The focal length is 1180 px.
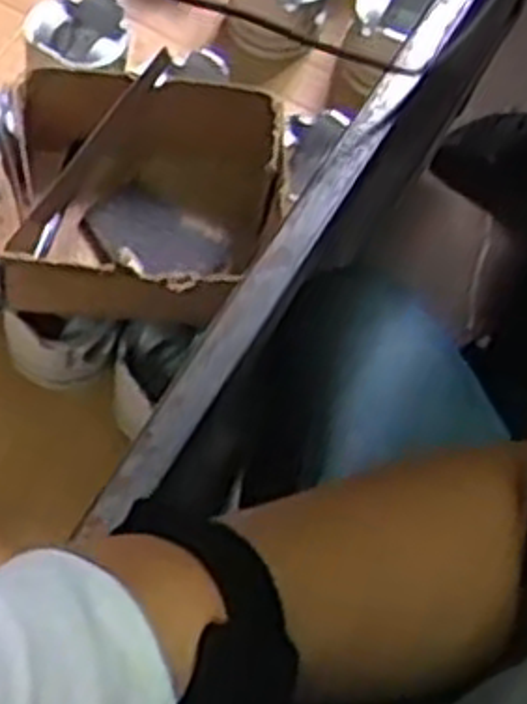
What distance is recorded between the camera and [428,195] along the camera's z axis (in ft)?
4.544

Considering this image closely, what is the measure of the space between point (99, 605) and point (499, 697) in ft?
0.332

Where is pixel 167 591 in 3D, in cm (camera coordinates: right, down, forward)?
(-2.6, 6.4, 32.8)

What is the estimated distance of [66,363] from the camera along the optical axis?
2.887 ft

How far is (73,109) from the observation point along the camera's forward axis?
0.861m

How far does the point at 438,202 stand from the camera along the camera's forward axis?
4.562ft

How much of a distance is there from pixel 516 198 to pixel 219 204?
53.5 centimetres

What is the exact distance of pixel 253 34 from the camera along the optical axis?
1.069 meters

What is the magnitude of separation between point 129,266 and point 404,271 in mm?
661

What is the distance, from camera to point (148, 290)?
31.10 inches

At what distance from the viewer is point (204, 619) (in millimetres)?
323

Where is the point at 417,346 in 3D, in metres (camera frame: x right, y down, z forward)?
(0.097, -0.005, 0.773)

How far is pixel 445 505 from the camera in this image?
412 mm

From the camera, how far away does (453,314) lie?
130.5 cm

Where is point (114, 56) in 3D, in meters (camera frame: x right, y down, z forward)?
(-0.126, -0.252, 0.982)
